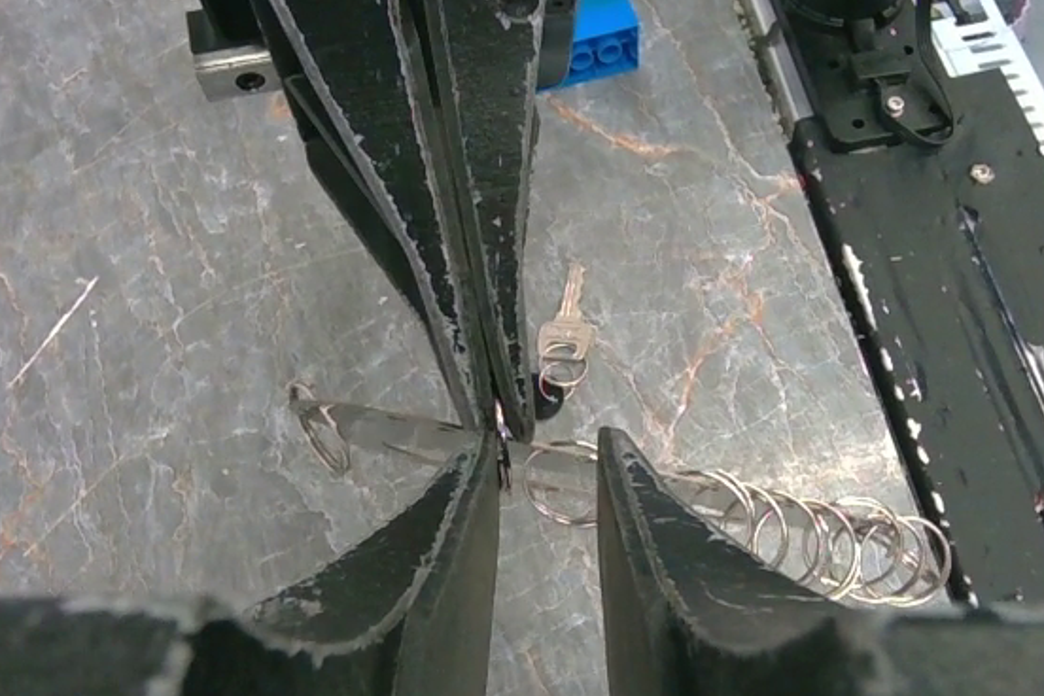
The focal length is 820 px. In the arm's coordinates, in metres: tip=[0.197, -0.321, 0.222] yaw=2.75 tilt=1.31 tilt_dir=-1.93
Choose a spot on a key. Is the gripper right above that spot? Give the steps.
Key: at (568, 333)
Spot straight below the gripper: (615, 601)
Gap right in the image ~ -0.018 m
Gap up in the image ~ 0.121 m
Image right, in the arm's axes = (cos(yaw), sin(yaw)) = (cos(2.75), sin(2.75)) = (-0.924, 0.382)
Image up, in the arm's axes = (-sin(yaw), cos(yaw)) = (-0.382, -0.924)
Move = gap right * image right + gap up * image up = -0.018 * (-0.924, 0.382) + 0.121 * (-0.382, -0.924) = (-0.030, -0.119) m
Target = tip + move = (0.197, -0.321) + (-0.030, -0.119) = (0.167, -0.440) m
Length of the move = sqrt((-0.030)**2 + (-0.119)**2) = 0.123 m
Lined up (within 0.02 m)? 0.123 >= 0.02, so no
